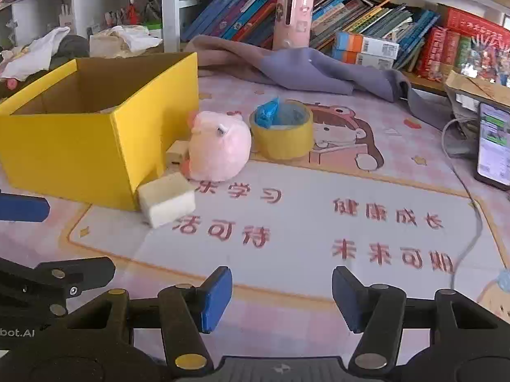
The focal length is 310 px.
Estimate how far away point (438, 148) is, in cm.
47.2
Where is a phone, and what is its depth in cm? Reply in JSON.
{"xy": [494, 170], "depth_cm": 40.3}
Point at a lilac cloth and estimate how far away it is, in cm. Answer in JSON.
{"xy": [300, 68], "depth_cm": 56.5}
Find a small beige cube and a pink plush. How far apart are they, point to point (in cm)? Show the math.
Small beige cube: pixel (166, 198), depth ≈ 28.4 cm
Pink plush: pixel (221, 141), depth ≈ 30.7 cm
Gap in the image plane ≈ 7.7 cm
Depth gap = 30.7 − 28.4 = 2.3 cm
Straight-line distance = √(gap in the image plane² + depth gap²) = √(7.7² + 2.3²) = 8.0 cm
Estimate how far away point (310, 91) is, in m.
0.591
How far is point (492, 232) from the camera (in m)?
0.323
